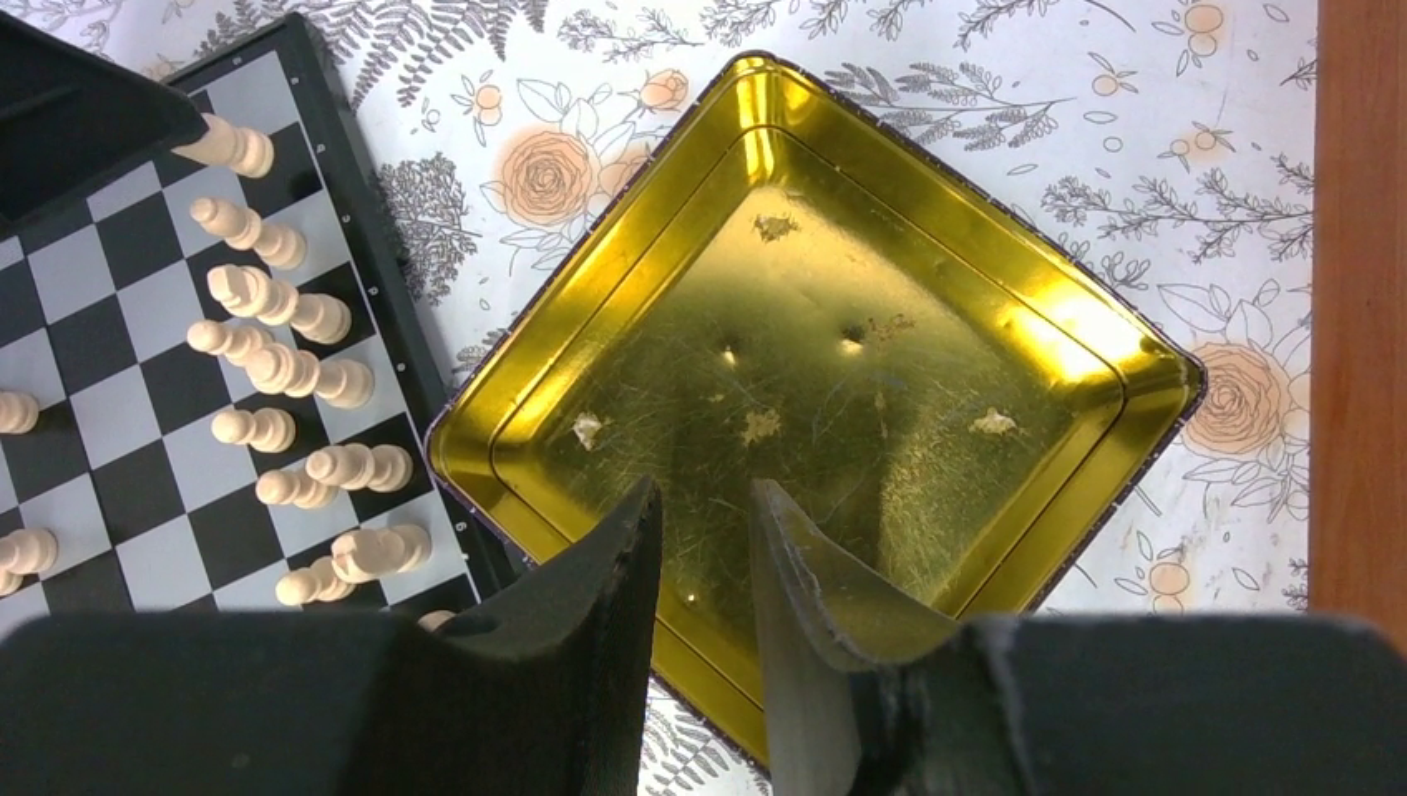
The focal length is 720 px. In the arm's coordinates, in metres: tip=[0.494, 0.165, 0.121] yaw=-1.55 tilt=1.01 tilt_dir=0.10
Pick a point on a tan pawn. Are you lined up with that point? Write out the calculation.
Tan pawn: pixel (286, 488)
Going straight down, the gripper lands at: (746, 496)
Error right in the picture ≈ -0.152 m
Error up in the picture ≈ 0.003 m
Picture right, in the arm's axes = (cos(yaw), sin(yaw)) = (cos(-1.55), sin(-1.55)) = (0.021, -1.000)
Picture up, in the arm's axes = (-sin(yaw), cos(yaw)) = (1.000, 0.021)
Move = error right · picture right + error up · picture up = -0.152 · (0.021, -1.000) + 0.003 · (1.000, 0.021) = (0.000, 0.152) m
Goal = tip + move = (0.494, 0.165) + (0.000, 0.152) = (0.494, 0.317) m
Distance to move = √(0.000² + 0.152²) = 0.152 m
Lined up (within 0.02 m)? 0.152 ≥ 0.02, so no
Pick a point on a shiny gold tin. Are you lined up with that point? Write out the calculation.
Shiny gold tin: pixel (808, 324)
Going straight down, the gripper lands at: (746, 496)
Error right in the picture ≈ 0.023 m
Error up in the picture ≈ 0.063 m
Picture right, in the arm's axes = (cos(yaw), sin(yaw)) = (cos(-1.55), sin(-1.55)) = (0.021, -1.000)
Picture up, in the arm's axes = (-sin(yaw), cos(yaw)) = (1.000, 0.021)
Move = error right · picture right + error up · picture up = 0.023 · (0.021, -1.000) + 0.063 · (1.000, 0.021) = (0.063, -0.022) m
Goal = tip + move = (0.494, 0.165) + (0.063, -0.022) = (0.557, 0.143) m
Distance to move = √(0.063² + (-0.022)²) = 0.067 m
Lined up (within 0.02 m)? 0.067 ≥ 0.02, so no
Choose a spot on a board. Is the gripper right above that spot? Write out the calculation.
Board: pixel (120, 476)
Going straight down, the gripper lands at: (746, 496)
Error right in the picture ≈ -0.241 m
Error up in the picture ≈ 0.008 m
Picture right, in the arm's axes = (cos(yaw), sin(yaw)) = (cos(-1.55), sin(-1.55)) = (0.021, -1.000)
Picture up, in the arm's axes = (-sin(yaw), cos(yaw)) = (1.000, 0.021)
Move = error right · picture right + error up · picture up = -0.241 · (0.021, -1.000) + 0.008 · (1.000, 0.021) = (0.003, 0.241) m
Goal = tip + move = (0.494, 0.165) + (0.003, 0.241) = (0.497, 0.406) m
Distance to move = √(0.003² + 0.241²) = 0.241 m
Lined up (within 0.02 m)? 0.241 ≥ 0.02, so no
